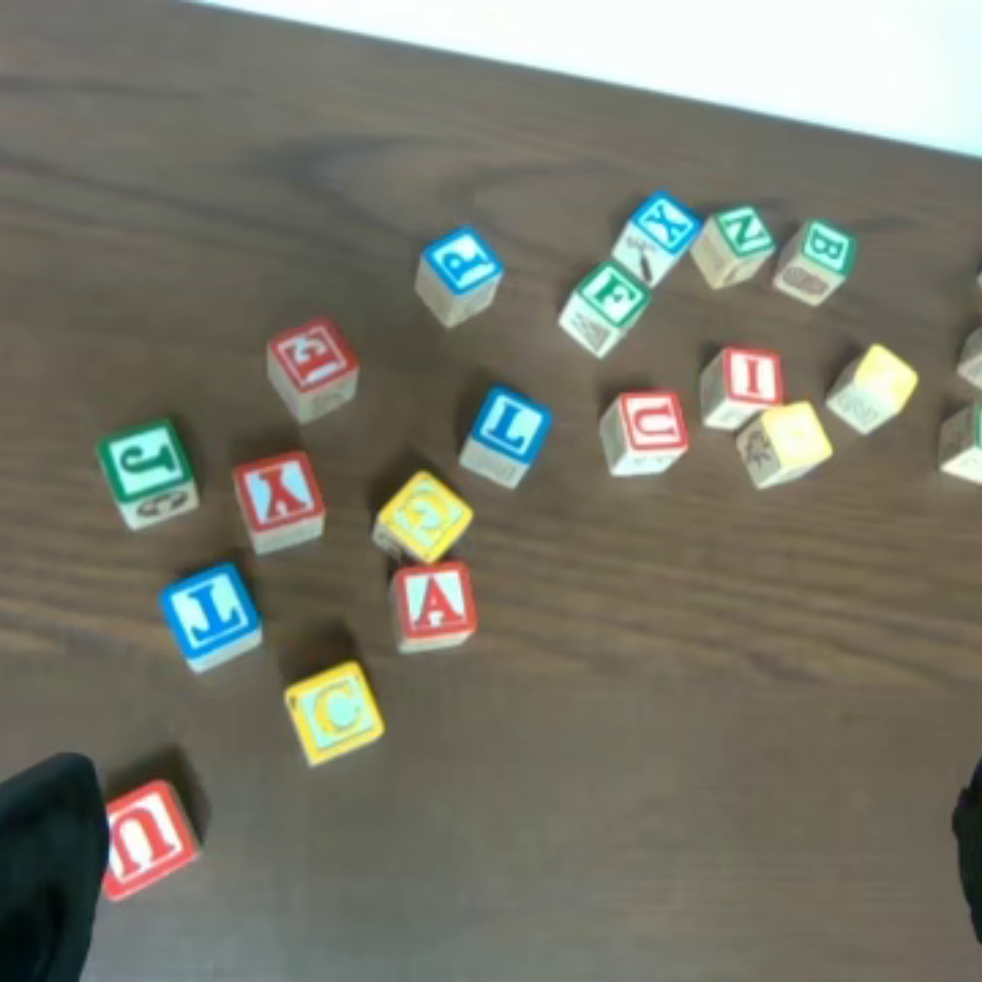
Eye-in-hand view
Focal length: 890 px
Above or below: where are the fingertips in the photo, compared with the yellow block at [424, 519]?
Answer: Below.
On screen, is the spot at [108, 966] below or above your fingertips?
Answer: Below.
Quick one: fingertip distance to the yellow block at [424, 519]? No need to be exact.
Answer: 28 cm.
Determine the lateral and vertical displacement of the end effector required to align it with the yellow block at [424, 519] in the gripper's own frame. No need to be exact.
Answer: 4 cm left, then 10 cm down.
